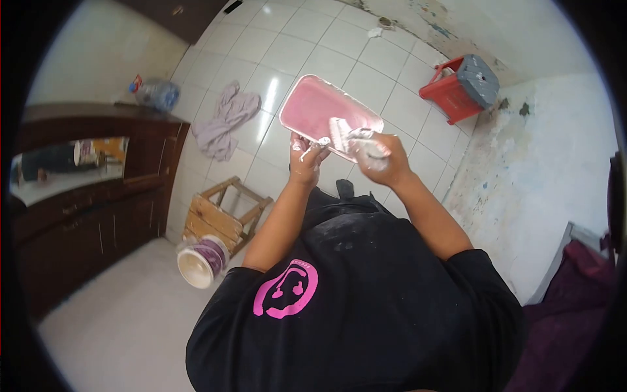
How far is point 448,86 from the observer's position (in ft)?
2.830

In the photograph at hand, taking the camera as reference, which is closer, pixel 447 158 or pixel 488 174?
pixel 488 174

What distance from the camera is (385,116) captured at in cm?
118.7

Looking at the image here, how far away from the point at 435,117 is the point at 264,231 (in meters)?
1.375

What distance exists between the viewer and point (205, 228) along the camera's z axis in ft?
2.770

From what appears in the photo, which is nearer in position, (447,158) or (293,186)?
(293,186)

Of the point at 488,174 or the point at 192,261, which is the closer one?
the point at 192,261

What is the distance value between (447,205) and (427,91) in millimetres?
794

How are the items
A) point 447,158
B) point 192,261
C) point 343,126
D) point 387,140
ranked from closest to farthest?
point 387,140
point 343,126
point 192,261
point 447,158

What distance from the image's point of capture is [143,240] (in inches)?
44.22

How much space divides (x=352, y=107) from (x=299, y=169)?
0.186m

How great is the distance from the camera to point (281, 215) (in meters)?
0.374

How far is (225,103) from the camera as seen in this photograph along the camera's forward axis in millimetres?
1178

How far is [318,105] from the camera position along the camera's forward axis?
1.264ft

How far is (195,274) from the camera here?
2.396 feet

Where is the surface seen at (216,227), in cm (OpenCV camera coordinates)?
(-46.1, 11.6, 83.5)

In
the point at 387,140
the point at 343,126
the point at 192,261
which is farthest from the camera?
the point at 192,261

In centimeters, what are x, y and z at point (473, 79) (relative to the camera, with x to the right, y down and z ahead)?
(81.8, -64.7, 65.8)

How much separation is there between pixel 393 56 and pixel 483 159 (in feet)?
3.049

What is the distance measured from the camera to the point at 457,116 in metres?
1.000

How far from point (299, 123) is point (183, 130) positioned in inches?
51.06

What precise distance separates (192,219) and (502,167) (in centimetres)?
173.5

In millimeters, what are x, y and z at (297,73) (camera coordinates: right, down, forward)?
(-131, -857, 1135)
